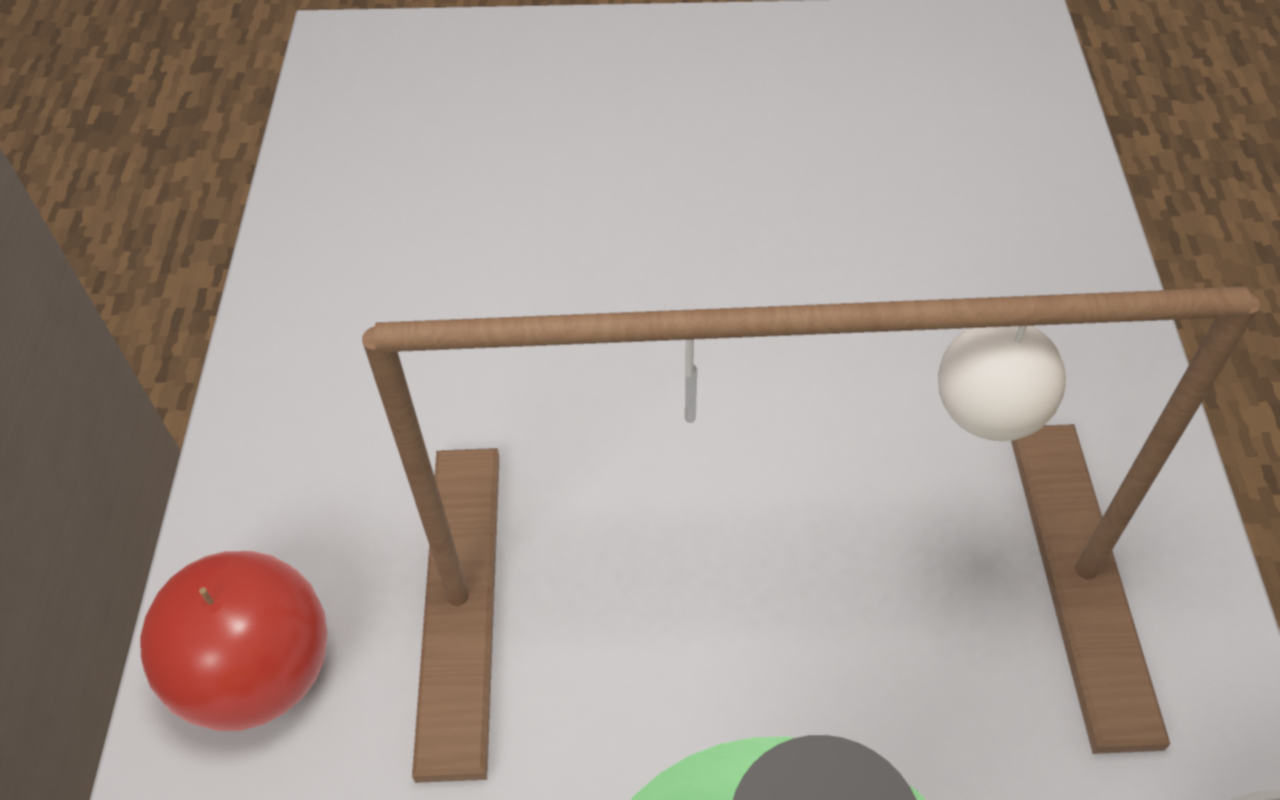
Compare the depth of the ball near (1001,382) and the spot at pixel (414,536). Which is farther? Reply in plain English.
Out of the ball near (1001,382) and the spot at pixel (414,536), the one further from the camera is the spot at pixel (414,536).

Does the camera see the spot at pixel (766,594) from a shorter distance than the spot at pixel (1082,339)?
yes

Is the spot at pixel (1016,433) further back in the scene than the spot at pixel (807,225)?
no

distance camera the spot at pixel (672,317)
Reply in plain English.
The spot at pixel (672,317) lies at roughly 38.8 centimetres from the camera.

